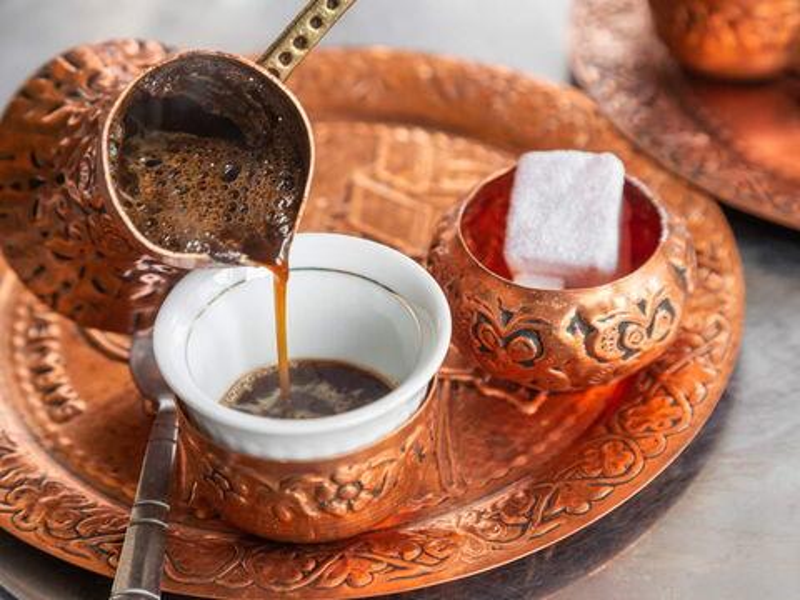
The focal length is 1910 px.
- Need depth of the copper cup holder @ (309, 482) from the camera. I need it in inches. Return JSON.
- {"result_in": 17.0}
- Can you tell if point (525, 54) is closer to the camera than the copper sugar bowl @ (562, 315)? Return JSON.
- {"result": false}
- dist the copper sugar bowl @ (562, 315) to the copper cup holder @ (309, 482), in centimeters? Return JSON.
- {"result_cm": 7.8}
